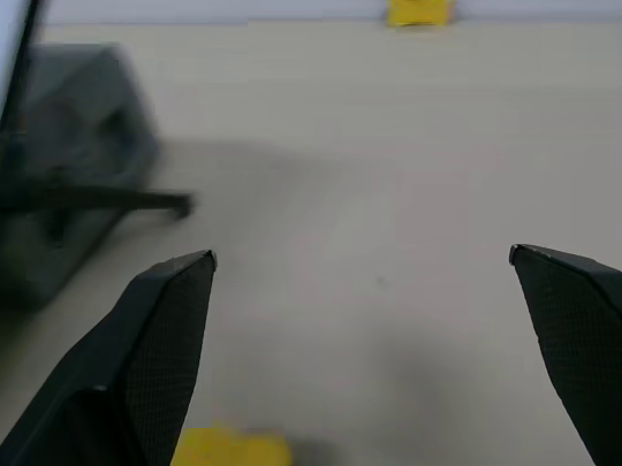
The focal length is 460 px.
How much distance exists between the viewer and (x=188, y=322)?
85 mm

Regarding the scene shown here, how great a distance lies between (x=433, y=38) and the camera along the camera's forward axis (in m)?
0.457

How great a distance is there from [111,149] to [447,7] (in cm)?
36.8

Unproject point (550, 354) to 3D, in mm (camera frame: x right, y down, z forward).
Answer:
(47, 24, 88)

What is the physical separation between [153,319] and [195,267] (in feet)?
0.075

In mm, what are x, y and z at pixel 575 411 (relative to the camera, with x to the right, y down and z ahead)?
(46, 31, 79)

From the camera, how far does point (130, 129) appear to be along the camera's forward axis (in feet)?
0.937

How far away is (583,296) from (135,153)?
0.276m

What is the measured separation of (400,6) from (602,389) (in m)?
0.472

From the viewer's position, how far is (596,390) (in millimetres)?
73

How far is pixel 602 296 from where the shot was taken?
71 mm

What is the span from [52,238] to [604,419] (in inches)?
9.15

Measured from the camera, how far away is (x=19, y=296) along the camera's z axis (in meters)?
0.218

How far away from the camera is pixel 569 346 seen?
8.0 cm

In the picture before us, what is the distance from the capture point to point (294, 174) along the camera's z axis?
28.8 cm

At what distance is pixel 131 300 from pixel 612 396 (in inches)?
2.99

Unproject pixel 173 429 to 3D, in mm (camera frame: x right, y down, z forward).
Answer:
(-23, 33, 77)

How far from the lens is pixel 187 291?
0.279 feet
